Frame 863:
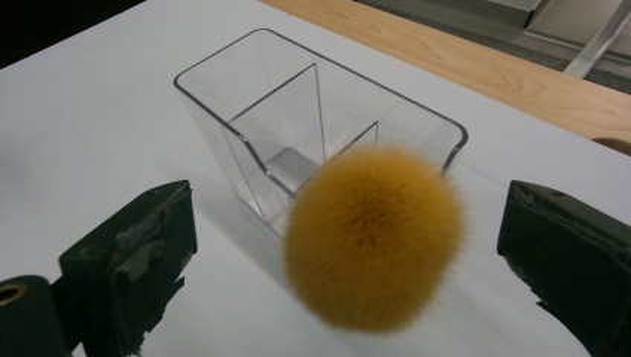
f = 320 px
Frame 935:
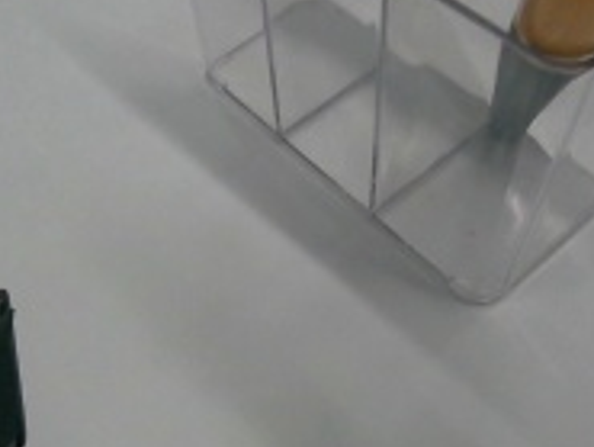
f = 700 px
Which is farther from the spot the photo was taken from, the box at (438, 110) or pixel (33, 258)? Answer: pixel (33, 258)
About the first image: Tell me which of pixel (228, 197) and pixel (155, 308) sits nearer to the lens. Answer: pixel (155, 308)
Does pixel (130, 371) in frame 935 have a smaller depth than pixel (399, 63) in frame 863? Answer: yes
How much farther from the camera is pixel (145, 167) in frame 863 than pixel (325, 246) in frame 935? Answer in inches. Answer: 2.4
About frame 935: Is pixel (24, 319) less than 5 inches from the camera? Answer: no
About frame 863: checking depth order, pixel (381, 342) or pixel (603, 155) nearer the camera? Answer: pixel (381, 342)
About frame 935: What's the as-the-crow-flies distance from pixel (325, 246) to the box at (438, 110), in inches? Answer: 2.6
